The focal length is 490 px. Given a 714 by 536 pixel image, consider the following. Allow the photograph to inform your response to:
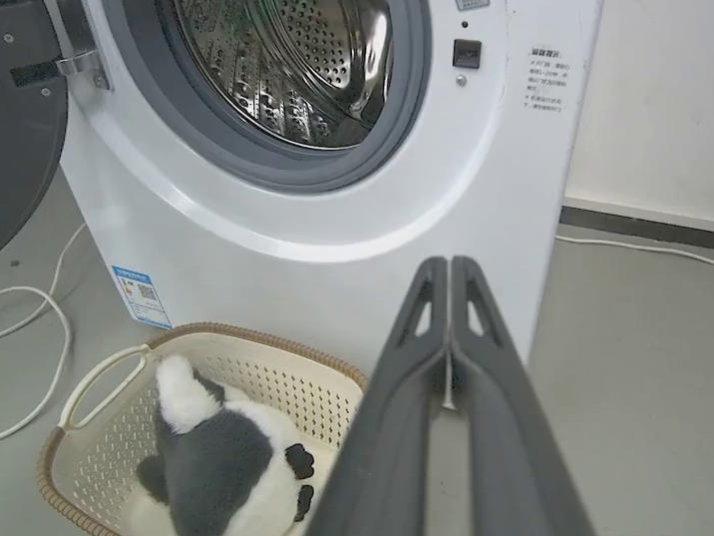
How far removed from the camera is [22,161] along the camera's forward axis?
1.801ft

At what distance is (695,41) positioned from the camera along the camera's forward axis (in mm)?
696

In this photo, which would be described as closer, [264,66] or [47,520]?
[47,520]

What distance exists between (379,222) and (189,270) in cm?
29.8

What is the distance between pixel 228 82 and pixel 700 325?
81.8cm

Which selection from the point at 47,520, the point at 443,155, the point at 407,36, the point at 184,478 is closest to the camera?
the point at 407,36

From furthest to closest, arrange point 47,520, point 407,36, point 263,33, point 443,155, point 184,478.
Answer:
point 263,33
point 47,520
point 184,478
point 443,155
point 407,36

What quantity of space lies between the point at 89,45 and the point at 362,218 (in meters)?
0.339

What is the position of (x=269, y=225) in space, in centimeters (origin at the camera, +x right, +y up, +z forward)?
(-10.0, 5.1, 59.5)

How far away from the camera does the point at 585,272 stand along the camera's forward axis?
0.886m

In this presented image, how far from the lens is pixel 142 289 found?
30.29 inches

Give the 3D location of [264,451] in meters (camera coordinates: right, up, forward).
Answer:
(-0.091, -0.186, 0.528)

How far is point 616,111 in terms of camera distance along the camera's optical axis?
0.816m

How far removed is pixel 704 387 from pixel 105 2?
35.15 inches

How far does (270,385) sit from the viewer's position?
64.9 cm

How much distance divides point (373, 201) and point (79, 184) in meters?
0.404

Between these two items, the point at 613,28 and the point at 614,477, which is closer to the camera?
the point at 614,477

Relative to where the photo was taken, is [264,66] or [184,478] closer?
[184,478]

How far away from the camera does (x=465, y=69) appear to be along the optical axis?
389 mm

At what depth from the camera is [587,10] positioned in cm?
30.8

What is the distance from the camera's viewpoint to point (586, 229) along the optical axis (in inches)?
38.52

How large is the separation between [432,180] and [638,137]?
1.943 feet

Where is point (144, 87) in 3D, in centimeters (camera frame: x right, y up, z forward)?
(-22.5, 19.4, 55.3)
